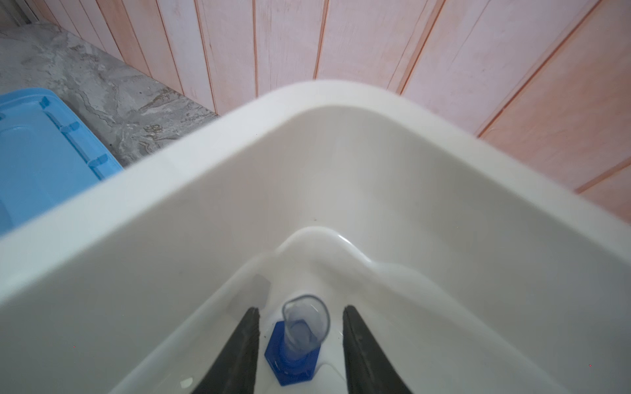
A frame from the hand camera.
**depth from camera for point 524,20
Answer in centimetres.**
Roughly 11.9 cm from the viewpoint.

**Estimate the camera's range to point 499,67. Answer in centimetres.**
Roughly 13.5 cm from the viewpoint.

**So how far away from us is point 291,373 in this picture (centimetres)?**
Somewhere near 16.3 cm.

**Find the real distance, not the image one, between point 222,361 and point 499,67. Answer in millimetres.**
They're about 202 mm apart.

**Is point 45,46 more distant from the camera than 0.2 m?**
yes

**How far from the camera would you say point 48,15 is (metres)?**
That's 0.411 m.

